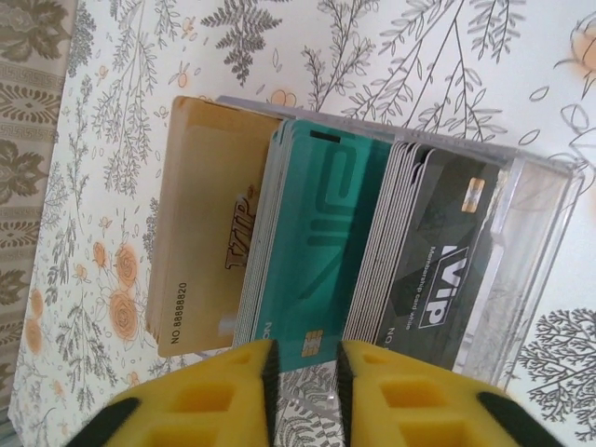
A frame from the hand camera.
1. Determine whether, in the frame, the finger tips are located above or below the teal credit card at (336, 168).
below
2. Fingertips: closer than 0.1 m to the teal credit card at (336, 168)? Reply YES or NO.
YES
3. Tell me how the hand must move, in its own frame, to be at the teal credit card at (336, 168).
0.010 m to the right, 0.036 m up, 0.047 m forward
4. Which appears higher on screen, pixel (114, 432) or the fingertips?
the fingertips
